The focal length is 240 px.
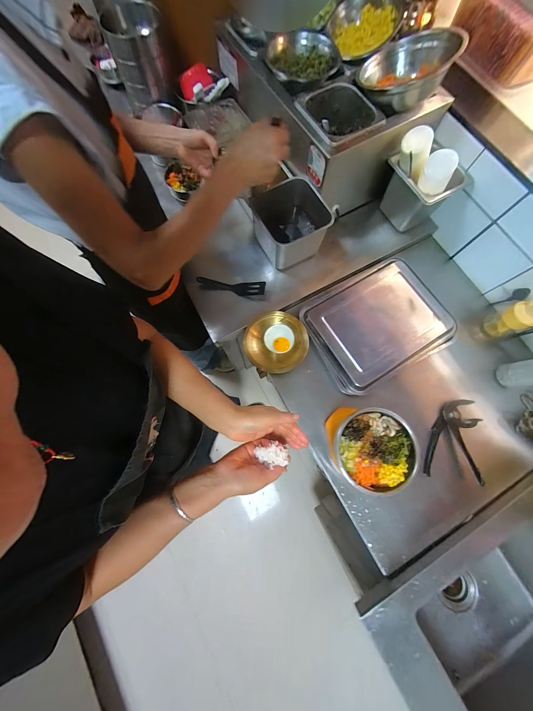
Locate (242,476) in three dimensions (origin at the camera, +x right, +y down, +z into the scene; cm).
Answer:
(-3.7, 19.0, 37.0)

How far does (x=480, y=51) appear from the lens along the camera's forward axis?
617mm

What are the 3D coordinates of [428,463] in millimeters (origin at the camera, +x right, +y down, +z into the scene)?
(418, 278, 610)

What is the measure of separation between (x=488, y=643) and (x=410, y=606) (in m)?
0.381

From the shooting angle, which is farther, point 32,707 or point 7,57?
point 32,707

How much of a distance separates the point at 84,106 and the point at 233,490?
1.951 ft

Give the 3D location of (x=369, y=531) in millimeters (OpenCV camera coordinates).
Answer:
(248, 425, 572)

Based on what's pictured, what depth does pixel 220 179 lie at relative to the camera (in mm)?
361

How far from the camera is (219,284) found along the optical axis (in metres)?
0.687

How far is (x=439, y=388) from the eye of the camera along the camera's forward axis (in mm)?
661

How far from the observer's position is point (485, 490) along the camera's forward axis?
584 mm

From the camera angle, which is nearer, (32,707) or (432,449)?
(432,449)

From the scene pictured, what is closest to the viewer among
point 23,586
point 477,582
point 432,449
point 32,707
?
point 23,586

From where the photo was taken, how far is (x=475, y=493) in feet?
1.906

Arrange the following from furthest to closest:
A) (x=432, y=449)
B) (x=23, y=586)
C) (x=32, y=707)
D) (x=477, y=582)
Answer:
1. (x=32, y=707)
2. (x=477, y=582)
3. (x=432, y=449)
4. (x=23, y=586)

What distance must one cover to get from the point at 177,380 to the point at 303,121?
26.98 inches

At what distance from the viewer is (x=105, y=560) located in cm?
30.1

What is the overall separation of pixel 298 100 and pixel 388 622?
47.48 inches

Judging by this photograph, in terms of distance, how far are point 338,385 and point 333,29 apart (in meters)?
0.940

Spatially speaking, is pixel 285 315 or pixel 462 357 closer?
pixel 285 315

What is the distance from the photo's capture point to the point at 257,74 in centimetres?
59.5

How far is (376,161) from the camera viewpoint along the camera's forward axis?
2.009ft

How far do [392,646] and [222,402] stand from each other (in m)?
0.644
